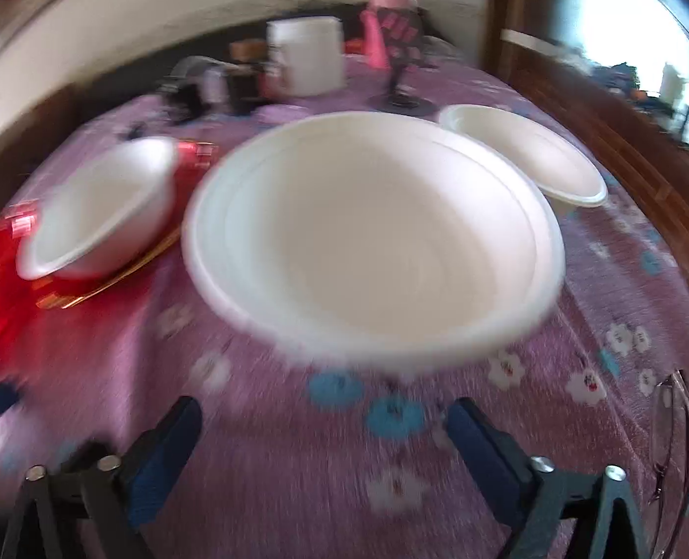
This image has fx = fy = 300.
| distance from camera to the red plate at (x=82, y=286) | 5.8 in. |
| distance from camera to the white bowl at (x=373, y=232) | 6.1 in. |
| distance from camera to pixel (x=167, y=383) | 4.6 in. |
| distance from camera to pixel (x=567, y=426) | 3.9 in. |
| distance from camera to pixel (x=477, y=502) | 3.4 in. |
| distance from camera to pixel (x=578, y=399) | 4.2 in. |
